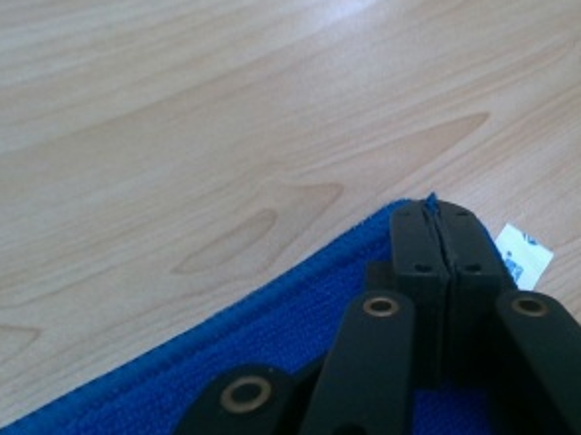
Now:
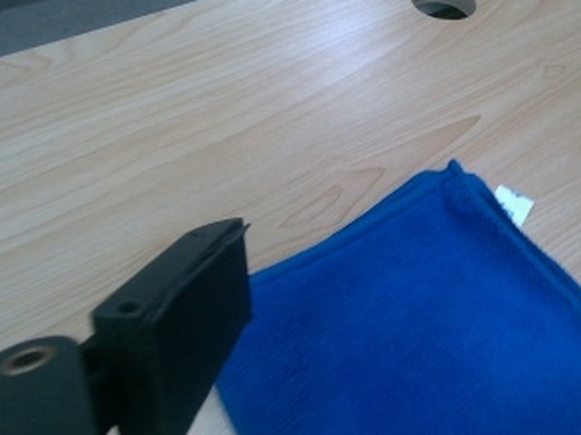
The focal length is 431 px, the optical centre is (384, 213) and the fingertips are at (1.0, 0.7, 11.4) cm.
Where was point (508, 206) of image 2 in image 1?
[517, 258]
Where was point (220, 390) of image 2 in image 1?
out of view
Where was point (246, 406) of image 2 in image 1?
out of view
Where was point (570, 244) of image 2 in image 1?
out of view
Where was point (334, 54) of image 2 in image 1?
[294, 1]
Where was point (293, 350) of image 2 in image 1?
out of view
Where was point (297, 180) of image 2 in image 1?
[211, 196]
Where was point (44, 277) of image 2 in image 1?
out of view
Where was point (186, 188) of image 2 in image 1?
[36, 198]
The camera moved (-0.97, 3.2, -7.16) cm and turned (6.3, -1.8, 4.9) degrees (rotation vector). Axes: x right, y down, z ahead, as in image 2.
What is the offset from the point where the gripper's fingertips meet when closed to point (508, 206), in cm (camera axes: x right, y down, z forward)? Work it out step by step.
In image 1: (517, 258)
Lens distortion: small
Corrected for the turn = (517, 258) rotated by (-6.3, 1.8, -4.9) degrees = (540, 295)
Shift in y = 295 − 206 = 89 px
Pixels from centre = 295 − 213 = 82 px
Depth = (focal length × move down − pixels from centre × move ahead) ÷ shift = (431 × 3.2 − 82 × (-7.16)) ÷ 89 = (1379.2 − (-587.12)) ÷ 89 = 1966.32 ÷ 89 = 22.1 cm
Right of the camera = (x − centre x) × depth ÷ focal length = (508 − 384) × 22.1 ÷ 431 = 6.4 cm
Down from the camera = (y − centre y) × depth ÷ focal length = (206 − 213) × 22.1 ÷ 431 = -0.4 cm
From the fingertips = (right, down, depth) − fingertips = (6.4, -0.4, 22.1) − (1.0, 0.7, 11.4) = (5.4, -1.1, 10.7) cm
Between the fingers? no
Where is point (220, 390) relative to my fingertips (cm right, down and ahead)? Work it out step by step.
In image 1: out of view, so can't triangulate
Depth by eye ≈ 16.0 cm
Right of the camera = (x − centre x) × depth ÷ focal length = (220 − 384) × 16.0 ÷ 431 = -6.1 cm
Down from the camera = (y − centre y) × depth ÷ focal length = (390 − 213) × 16.0 ÷ 431 = 6.6 cm
From the fingertips = (right, down, depth) − fingertips = (-6.1, 6.6, 16.0) − (1.0, 0.7, 11.4) = (-7.1, 5.9, 4.6) cm
Between the fingers? no
